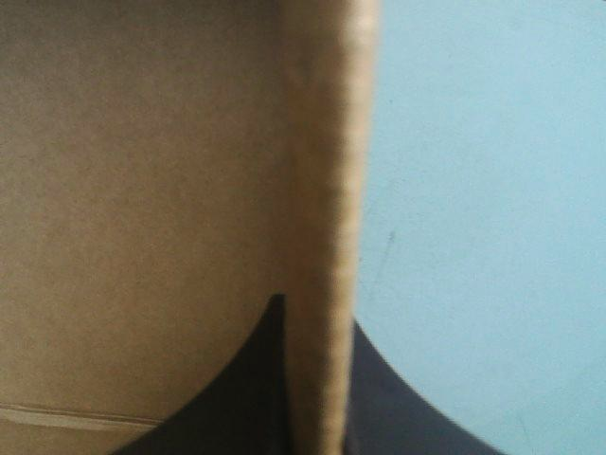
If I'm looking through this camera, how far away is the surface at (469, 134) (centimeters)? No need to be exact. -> 47 centimeters
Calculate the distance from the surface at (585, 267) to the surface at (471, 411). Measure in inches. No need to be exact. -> 7 inches
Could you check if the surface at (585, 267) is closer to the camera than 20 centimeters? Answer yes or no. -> No
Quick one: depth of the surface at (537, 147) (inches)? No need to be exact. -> 19 inches
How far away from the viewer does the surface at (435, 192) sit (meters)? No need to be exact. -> 0.45 meters
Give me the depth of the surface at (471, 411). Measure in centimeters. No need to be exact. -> 39 centimeters
